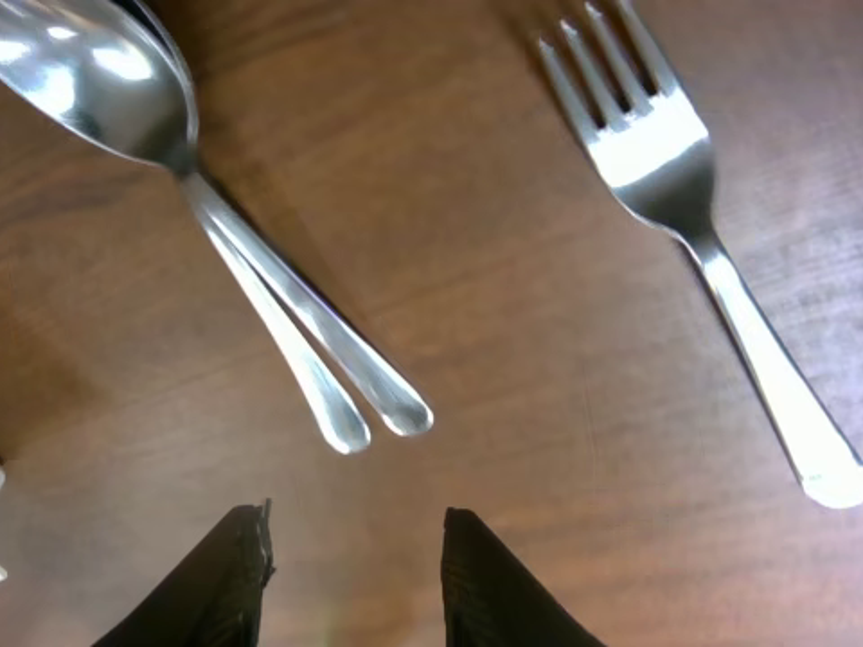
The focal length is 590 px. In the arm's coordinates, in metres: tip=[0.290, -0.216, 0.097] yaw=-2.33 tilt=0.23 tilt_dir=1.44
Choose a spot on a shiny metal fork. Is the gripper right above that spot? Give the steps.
Shiny metal fork: at (646, 144)
Going straight down, the gripper lands at: (413, 253)
Offset right in the picture ≈ 0.059 m
Offset up in the picture ≈ 0.038 m
Picture right, in the arm's axes = (cos(yaw), sin(yaw)) = (cos(-2.33), sin(-2.33)) = (-0.688, -0.725)
Picture up, in the arm's axes = (-sin(yaw), cos(yaw)) = (0.725, -0.688)
Move = offset right × picture right + offset up × picture up = 0.059 × (-0.688, -0.725) + 0.038 × (0.725, -0.688) = (-0.013, -0.069) m
Target = tip + move = (0.290, -0.216) + (-0.013, -0.069) = (0.277, -0.285) m
Distance to move = √((-0.013)² + (-0.069)²) = 0.070 m
Lined up (within 0.02 m)? 0.070 ≥ 0.02, so no
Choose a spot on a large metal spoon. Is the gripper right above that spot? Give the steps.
Large metal spoon: at (71, 51)
Going straight down, the gripper lands at: (413, 253)
Offset right in the picture ≈ -0.090 m
Offset up in the picture ≈ 0.059 m
Picture right, in the arm's axes = (cos(yaw), sin(yaw)) = (cos(-2.33), sin(-2.33)) = (-0.688, -0.725)
Picture up, in the arm's axes = (-sin(yaw), cos(yaw)) = (0.725, -0.688)
Move = offset right × picture right + offset up × picture up = -0.090 × (-0.688, -0.725) + 0.059 × (0.725, -0.688) = (0.105, 0.025) m
Target = tip + move = (0.290, -0.216) + (0.105, 0.025) = (0.395, -0.191) m
Distance to move = √(0.105² + 0.025²) = 0.108 m
Lined up (within 0.02 m)? 0.108 ≥ 0.02, so no
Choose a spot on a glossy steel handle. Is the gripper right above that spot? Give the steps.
Glossy steel handle: at (829, 468)
Going straight down, the gripper lands at: (413, 253)
Offset right in the picture ≈ 0.145 m
Offset up in the picture ≈ -0.065 m
Picture right, in the arm's axes = (cos(yaw), sin(yaw)) = (cos(-2.33), sin(-2.33)) = (-0.688, -0.725)
Picture up, in the arm's axes = (-sin(yaw), cos(yaw)) = (0.725, -0.688)
Move = offset right × picture right + offset up × picture up = 0.145 × (-0.688, -0.725) + (-0.065) × (0.725, -0.688) = (-0.147, -0.060) m
Target = tip + move = (0.290, -0.216) + (-0.147, -0.060) = (0.143, -0.276) m
Distance to move = √((-0.147)² + (-0.060)²) = 0.159 m
Lined up (within 0.02 m)? 0.159 ≥ 0.02, so no
